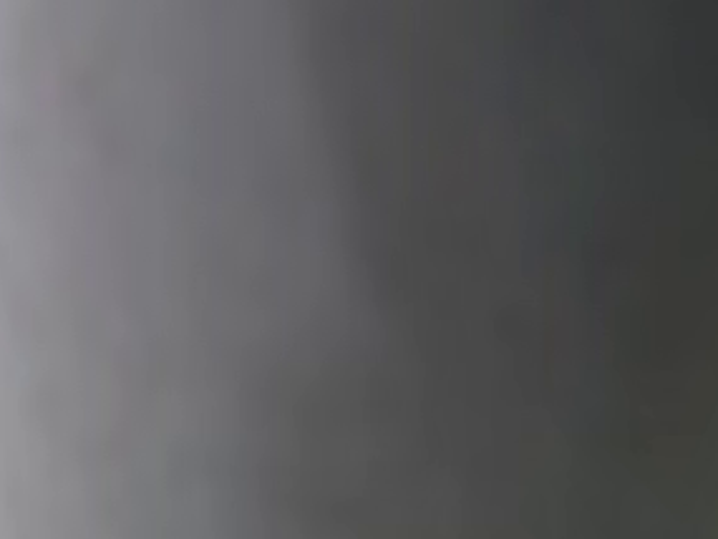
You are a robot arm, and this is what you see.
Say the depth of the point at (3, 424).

about 1.6 in

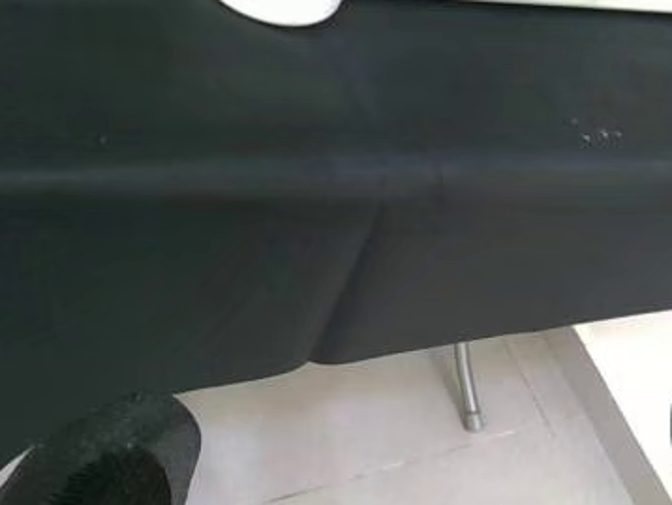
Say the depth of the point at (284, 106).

about 10.7 in

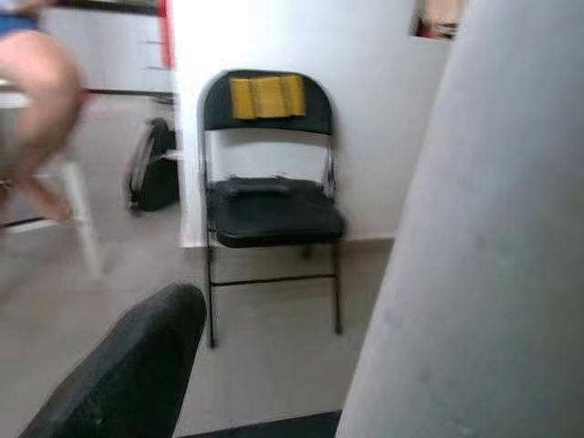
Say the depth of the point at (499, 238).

about 2.4 in

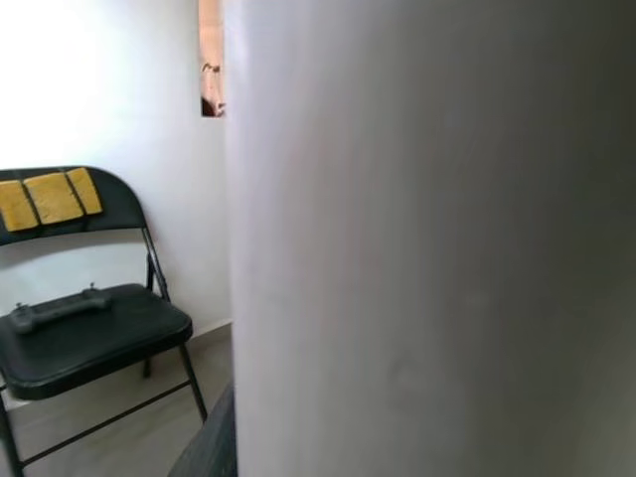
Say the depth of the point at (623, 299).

about 1.4 in

